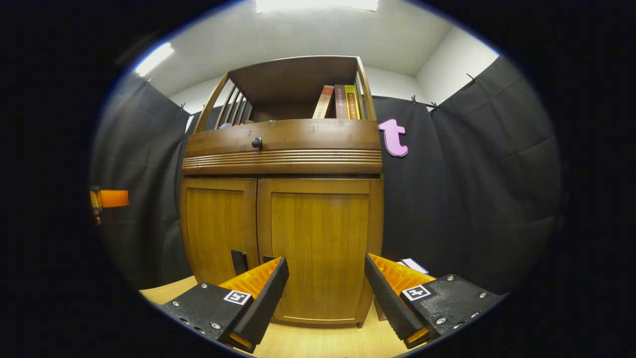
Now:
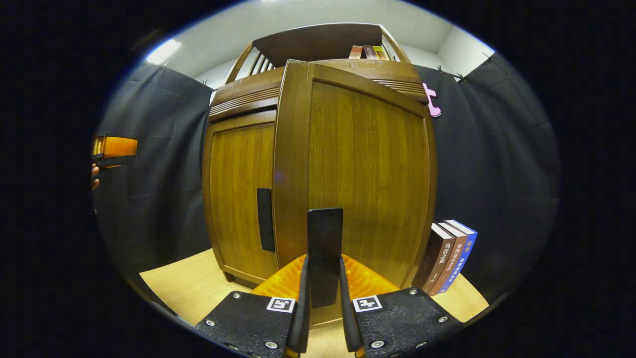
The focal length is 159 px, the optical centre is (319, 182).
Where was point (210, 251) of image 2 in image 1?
[192, 278]
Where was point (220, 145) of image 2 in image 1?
[194, 202]
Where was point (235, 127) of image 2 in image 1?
[207, 188]
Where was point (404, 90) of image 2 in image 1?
[361, 161]
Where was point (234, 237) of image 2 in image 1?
[214, 279]
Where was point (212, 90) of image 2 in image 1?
[189, 116]
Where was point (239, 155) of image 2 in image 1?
[212, 215]
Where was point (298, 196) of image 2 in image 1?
hidden
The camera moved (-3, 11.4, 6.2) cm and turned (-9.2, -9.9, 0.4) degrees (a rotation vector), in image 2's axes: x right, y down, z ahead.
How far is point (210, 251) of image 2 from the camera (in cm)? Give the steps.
In image 1: (192, 278)
Lens distortion: too large to triangulate
Depth ≈ 61.8 cm
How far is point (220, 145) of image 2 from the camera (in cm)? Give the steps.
In image 1: (194, 202)
Lens distortion: too large to triangulate
Depth ≈ 34.8 cm
